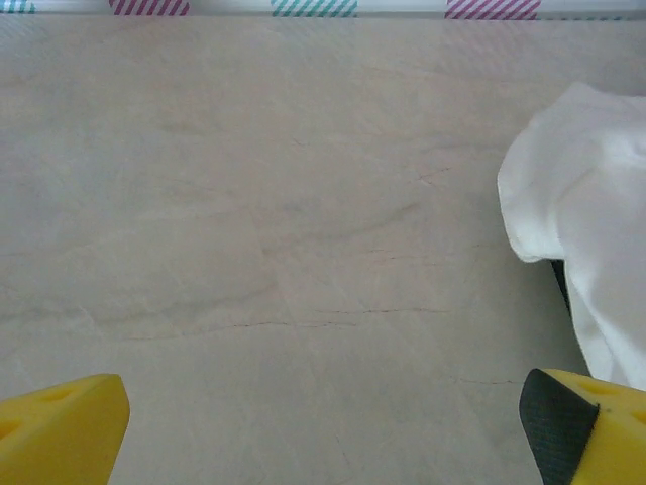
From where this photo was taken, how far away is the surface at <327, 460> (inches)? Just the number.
6.1
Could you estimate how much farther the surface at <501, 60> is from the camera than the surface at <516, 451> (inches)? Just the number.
6.8
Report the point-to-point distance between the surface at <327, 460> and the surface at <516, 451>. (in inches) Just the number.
2.9
